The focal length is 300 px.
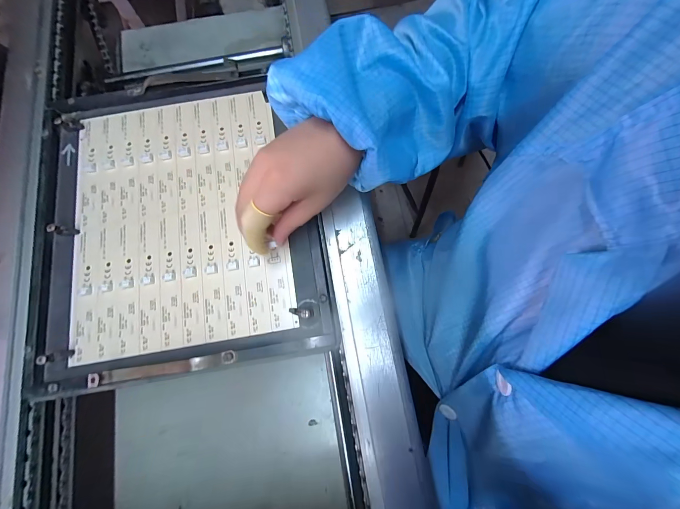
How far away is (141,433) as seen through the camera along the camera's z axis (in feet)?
1.145

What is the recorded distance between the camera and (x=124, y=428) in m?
0.346

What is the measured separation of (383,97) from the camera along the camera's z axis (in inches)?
9.48

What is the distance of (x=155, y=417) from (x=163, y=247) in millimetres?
214

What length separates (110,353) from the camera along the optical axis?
26.9 cm

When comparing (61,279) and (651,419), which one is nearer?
(651,419)

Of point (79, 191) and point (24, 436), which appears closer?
point (24, 436)

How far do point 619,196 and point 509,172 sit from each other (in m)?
0.101

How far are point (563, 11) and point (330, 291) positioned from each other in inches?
11.13

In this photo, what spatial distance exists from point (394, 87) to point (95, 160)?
31.6 centimetres

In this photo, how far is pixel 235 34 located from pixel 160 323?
1.592 feet

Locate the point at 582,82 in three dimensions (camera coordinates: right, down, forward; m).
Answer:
(0.167, -0.118, 0.204)

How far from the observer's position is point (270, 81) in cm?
23.5

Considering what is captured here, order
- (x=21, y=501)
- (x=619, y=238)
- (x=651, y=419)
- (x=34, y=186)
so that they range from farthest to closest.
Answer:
(x=34, y=186) > (x=21, y=501) > (x=619, y=238) > (x=651, y=419)

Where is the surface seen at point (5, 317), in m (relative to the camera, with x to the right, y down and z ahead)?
(-0.310, 0.059, 0.275)

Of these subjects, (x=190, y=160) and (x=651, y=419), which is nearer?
(x=651, y=419)

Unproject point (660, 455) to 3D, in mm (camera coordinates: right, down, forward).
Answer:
(148, 93, 137)

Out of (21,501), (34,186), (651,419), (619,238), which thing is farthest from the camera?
(34,186)

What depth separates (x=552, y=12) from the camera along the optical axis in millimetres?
228

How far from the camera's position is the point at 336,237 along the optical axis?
0.279 metres

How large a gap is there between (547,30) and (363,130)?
0.177 metres

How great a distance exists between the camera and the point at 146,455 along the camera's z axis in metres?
0.346

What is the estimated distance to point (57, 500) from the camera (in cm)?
26.8
